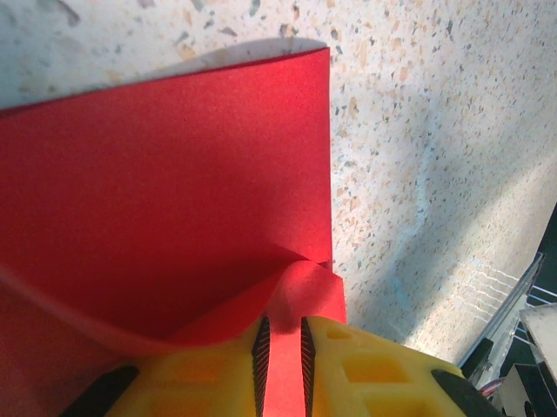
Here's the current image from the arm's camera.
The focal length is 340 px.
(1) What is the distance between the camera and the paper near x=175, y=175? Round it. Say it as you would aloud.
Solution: Six centimetres
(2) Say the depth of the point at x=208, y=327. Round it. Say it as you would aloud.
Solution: Eight centimetres
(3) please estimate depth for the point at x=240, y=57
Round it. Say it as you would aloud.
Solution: Six centimetres
